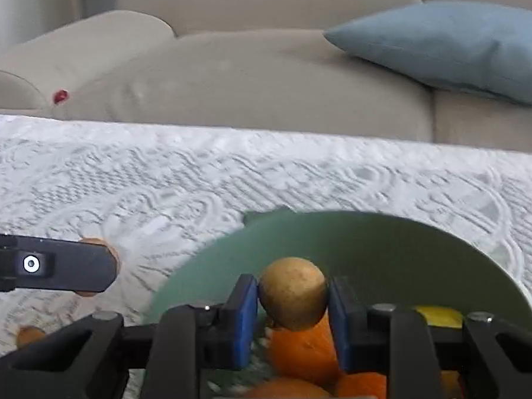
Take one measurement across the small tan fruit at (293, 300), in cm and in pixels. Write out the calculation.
True size ≈ 2.4 cm
Endpoints: (293, 257), (293, 330)
Size in the image = 330 - 257 = 73 px
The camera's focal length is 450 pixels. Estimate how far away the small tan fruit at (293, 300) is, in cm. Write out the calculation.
Distance from the camera = focal length * true size / size in the image = 450 * 2.4 / 73 = 14.8 cm
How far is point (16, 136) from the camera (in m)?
0.632
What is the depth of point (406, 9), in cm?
78.8
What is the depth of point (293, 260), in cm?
14.5
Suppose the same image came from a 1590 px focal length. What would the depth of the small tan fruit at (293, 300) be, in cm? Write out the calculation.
Distance from the camera = focal length * true size / size in the image = 1590 * 2.4 / 73 = 52.3 cm
